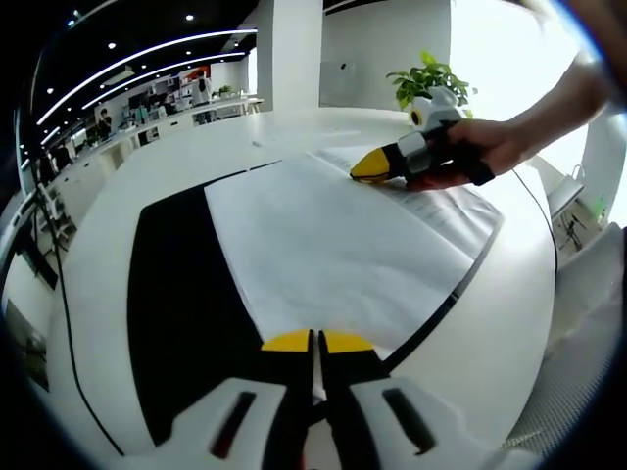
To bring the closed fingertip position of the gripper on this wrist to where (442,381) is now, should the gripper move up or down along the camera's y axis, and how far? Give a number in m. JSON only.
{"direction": "down", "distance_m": 0.036}

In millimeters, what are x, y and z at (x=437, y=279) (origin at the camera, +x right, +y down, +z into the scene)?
(99, 36, 145)

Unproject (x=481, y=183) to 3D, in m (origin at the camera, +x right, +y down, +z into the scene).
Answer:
(0.207, -0.065, 0.191)

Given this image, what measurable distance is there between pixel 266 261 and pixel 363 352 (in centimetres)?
10.8

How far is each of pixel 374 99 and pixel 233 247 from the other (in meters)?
3.04

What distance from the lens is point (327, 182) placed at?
25.7 centimetres

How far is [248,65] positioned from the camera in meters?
4.47

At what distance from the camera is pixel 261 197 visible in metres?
0.24

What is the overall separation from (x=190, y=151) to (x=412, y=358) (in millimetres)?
575

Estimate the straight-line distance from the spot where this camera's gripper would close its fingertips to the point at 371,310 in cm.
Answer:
3.8

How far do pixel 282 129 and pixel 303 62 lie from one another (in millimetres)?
2532

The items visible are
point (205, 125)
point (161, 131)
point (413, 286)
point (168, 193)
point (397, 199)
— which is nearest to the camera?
point (413, 286)

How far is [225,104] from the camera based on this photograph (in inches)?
73.80

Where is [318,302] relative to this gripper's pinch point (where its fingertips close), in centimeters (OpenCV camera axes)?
(-0.2, -1.3, 2.1)

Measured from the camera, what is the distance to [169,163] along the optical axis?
0.37m

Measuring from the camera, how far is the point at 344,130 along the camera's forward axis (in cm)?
52.8

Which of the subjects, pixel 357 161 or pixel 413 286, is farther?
pixel 357 161

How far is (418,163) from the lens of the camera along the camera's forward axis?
0.21 metres

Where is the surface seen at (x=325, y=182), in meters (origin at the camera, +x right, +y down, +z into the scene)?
(0.012, -0.067, 0.257)

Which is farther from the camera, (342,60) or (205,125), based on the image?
(342,60)

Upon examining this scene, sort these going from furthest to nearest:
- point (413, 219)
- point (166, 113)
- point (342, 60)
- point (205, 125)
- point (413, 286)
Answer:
point (342, 60), point (166, 113), point (205, 125), point (413, 219), point (413, 286)

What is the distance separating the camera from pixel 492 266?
0.526ft

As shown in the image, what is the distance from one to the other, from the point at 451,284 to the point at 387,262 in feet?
0.20

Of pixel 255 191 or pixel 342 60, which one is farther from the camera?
pixel 342 60

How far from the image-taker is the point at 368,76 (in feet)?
7.28

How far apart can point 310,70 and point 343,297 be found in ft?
10.10

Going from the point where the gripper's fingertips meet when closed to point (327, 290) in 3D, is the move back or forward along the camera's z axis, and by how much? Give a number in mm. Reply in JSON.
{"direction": "forward", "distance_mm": 28}
